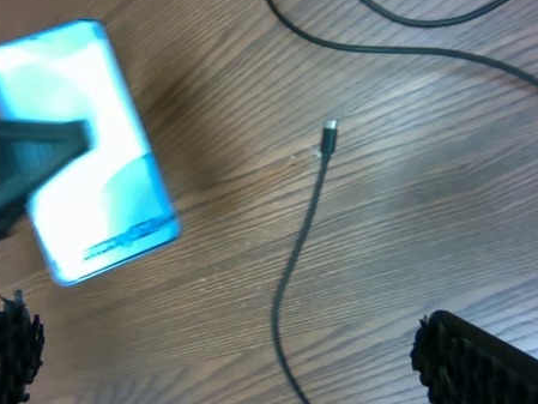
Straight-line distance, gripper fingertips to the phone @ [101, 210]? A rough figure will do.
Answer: 16 centimetres
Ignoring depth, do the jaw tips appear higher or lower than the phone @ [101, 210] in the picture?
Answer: lower
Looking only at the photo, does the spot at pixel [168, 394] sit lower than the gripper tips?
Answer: yes
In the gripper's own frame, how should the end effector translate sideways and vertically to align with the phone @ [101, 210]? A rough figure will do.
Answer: left: 8 centimetres, down: 4 centimetres
